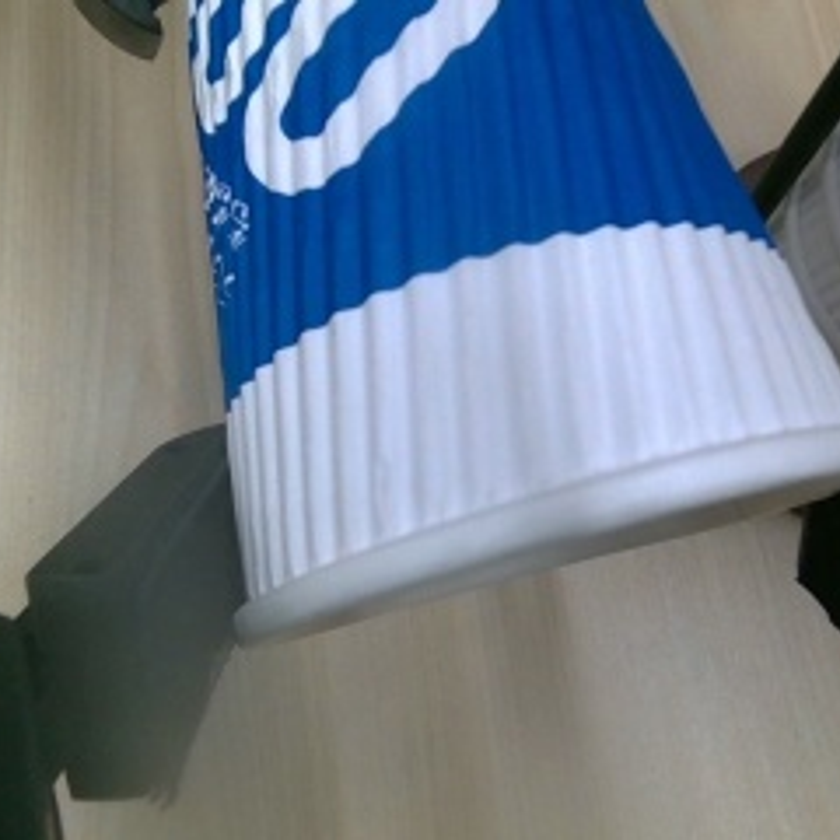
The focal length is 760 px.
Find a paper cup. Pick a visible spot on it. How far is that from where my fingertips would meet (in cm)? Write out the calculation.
Where the fingertips would meet: pixel (520, 477), depth ≈ 11.2 cm
Paper cup: pixel (537, 386), depth ≈ 5.4 cm
Forward = object depth - fingertip depth = 5.4 - 11.2 = -5.8 cm
Right of the fingertips ≈ -0.3 cm
Down from the fingertips ≈ -1.1 cm
Total distance = sqrt(forward^2 + right^2 + down^2) = sqrt((-5.8)^2 + (-0.3)^2 + (-1.1)^2) = 5.9 cm
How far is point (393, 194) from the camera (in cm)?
6.1
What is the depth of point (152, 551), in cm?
6.5
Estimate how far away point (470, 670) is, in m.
0.168
